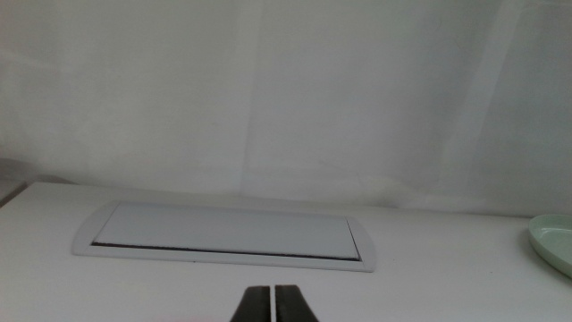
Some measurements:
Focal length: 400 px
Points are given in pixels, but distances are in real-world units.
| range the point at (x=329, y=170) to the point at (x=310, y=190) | 4.2 cm. |
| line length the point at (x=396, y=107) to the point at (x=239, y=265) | 29.0 cm. |
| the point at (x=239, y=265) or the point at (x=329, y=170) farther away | The point at (x=329, y=170). |
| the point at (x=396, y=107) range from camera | 54.1 cm. |
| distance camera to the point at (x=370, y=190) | 59.6 cm. |
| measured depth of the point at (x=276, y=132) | 54.6 cm. |
